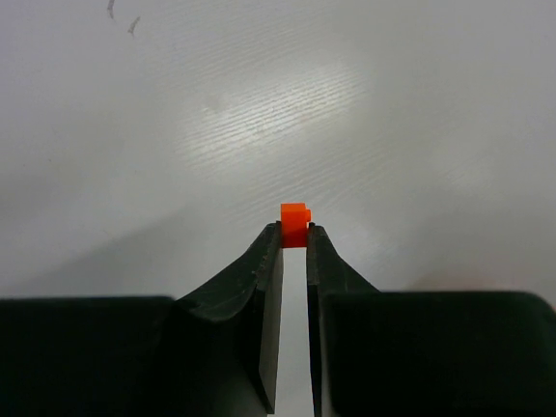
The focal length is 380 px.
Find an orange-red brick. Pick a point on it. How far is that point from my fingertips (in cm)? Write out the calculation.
Where the fingertips would meet: pixel (295, 232), depth ≈ 14.9 cm
Orange-red brick: pixel (294, 216), depth ≈ 15.2 cm
Forward = object depth - fingertip depth = 15.2 - 14.9 = 0.3 cm
Right of the fingertips ≈ 0.0 cm
Down from the fingertips ≈ -0.6 cm
Straight-line distance = sqrt(forward^2 + right^2 + down^2) = sqrt(0.3^2 + 0.0^2 + (-0.6)^2) = 0.7 cm
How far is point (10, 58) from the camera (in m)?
0.222
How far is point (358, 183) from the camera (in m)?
0.322
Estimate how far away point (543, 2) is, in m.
0.411
